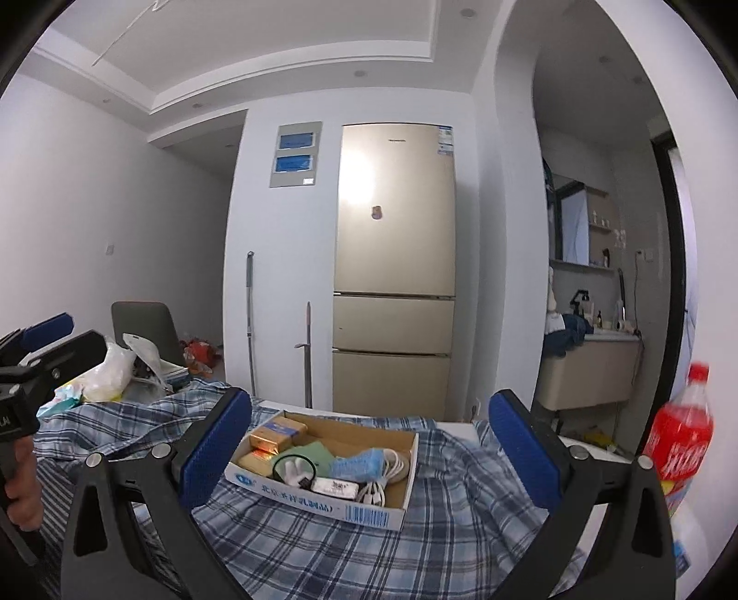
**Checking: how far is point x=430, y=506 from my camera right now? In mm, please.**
287 mm

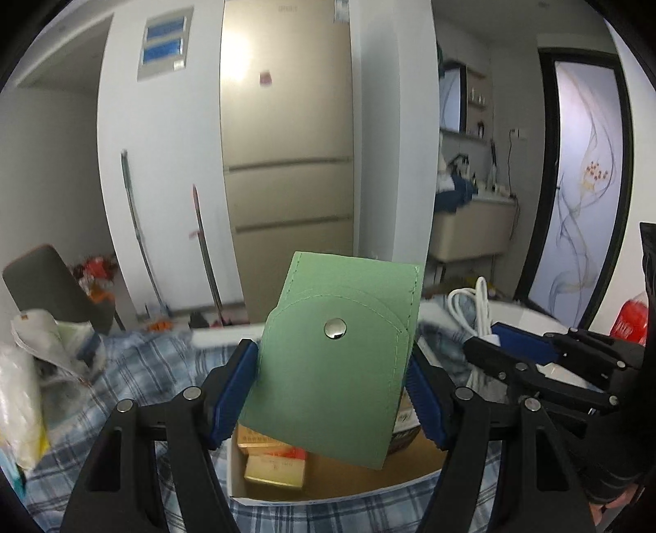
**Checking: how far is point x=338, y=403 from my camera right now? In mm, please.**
93 mm

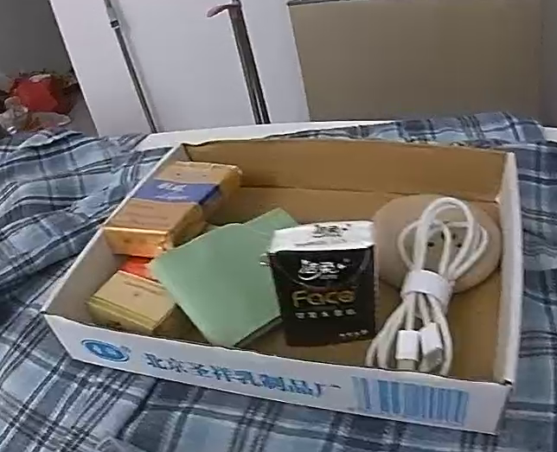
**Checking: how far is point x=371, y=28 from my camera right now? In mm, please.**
1052 mm

